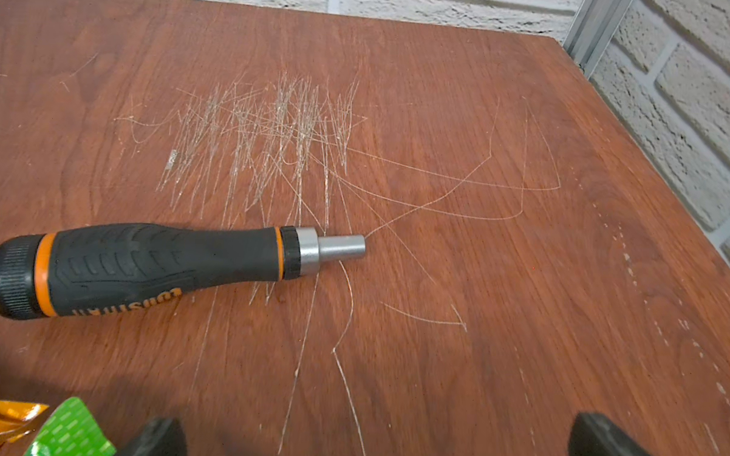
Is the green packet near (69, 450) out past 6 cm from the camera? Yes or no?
yes
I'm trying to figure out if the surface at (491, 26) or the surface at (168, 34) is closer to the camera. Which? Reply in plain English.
Looks like the surface at (168, 34).
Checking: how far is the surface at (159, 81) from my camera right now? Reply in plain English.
Roughly 28.7 cm from the viewpoint.
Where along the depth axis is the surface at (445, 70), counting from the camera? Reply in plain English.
About 34.4 cm.
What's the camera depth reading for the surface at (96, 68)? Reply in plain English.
The depth is 28.7 cm.
